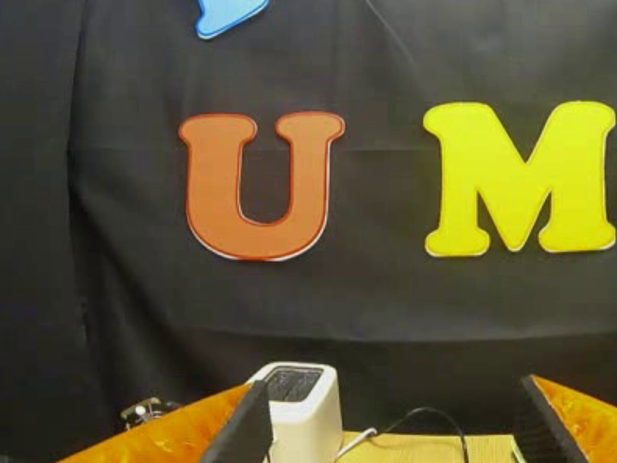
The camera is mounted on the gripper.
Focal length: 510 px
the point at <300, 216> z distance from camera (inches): 36.7
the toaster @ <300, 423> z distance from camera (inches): 23.7
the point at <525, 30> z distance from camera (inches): 32.3
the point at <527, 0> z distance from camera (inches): 32.0
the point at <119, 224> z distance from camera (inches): 39.0
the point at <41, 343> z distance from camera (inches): 35.2
